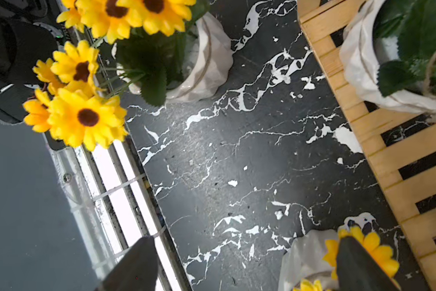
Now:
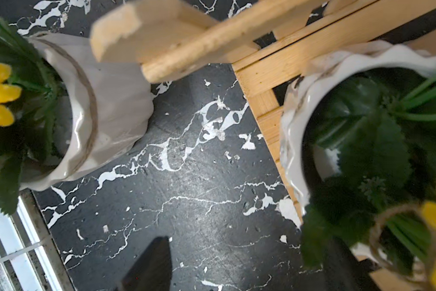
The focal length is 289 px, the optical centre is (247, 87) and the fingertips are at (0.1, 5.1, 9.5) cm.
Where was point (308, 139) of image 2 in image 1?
[374, 35]
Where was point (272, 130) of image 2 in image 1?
[333, 65]
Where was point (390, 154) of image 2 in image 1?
[432, 25]
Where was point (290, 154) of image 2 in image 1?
[363, 41]
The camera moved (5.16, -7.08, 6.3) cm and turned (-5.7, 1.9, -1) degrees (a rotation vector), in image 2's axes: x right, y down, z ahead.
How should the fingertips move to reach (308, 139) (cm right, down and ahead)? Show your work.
Match in image 1: (374, 35)
Lens distortion: small
With the camera's turn undone = (374, 35) rotated by (5.7, -1.9, 1) degrees = (367, 8)
Shift in y = 8 - 139 = -131 px
Pixels from centre = 8 - 87 = -79 px
Depth = (focal length · move down - pixels from centre · move ahead) / shift = (289 · (-7.08) - (-79) · 6.3) / (-131) = (-2046.12 - (-497.7)) / (-131) = -1548.42 / (-131) = 11.8 cm
Right of the camera = (x - centre x) · depth / focal length = (308 - 247) · 11.8 / 289 = 2.5 cm
Down from the camera = (y - centre y) · depth / focal length = (139 - 87) · 11.8 / 289 = 2.1 cm
Offset = (right, down, depth) - fingertips = (2.5, 2.1, 11.8) - (0.1, 5.1, 9.5) = (2.4, -3.0, 2.3) cm
Between the fingers? no
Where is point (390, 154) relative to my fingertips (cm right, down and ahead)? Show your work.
Match in image 1: (432, 25)
Lens distortion: small
With the camera's turn undone = (432, 25) rotated by (5.7, -1.9, 1) degrees = (425, -1)
Shift in y = -1 - 154 = -155 px
Pixels from centre = -1 - 87 = -88 px
Depth = (focal length · move down - pixels from centre · move ahead) / shift = (289 · (-7.08) - (-88) · 6.3) / (-155) = (-2046.12 - (-554.4)) / (-155) = -1491.72 / (-155) = 9.6 cm
Right of the camera = (x - centre x) · depth / focal length = (390 - 247) · 9.6 / 289 = 4.8 cm
Down from the camera = (y - centre y) · depth / focal length = (154 - 87) · 9.6 / 289 = 2.2 cm
Offset = (right, down, depth) - fingertips = (4.8, 2.2, 9.6) - (0.1, 5.1, 9.5) = (4.7, -2.9, 0.1) cm
Between the fingers? no
